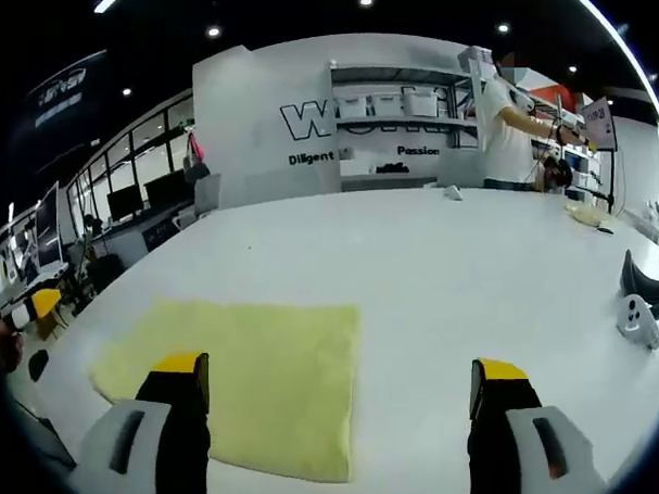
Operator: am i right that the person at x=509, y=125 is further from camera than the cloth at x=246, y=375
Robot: Yes
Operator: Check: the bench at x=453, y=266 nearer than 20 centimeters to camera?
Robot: No
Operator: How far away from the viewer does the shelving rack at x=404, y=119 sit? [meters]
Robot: About 1.766 meters
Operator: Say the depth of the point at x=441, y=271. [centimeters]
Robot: About 34.6 centimeters
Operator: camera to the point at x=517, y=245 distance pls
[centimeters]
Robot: About 38.6 centimeters
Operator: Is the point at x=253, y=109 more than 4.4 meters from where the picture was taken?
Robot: No
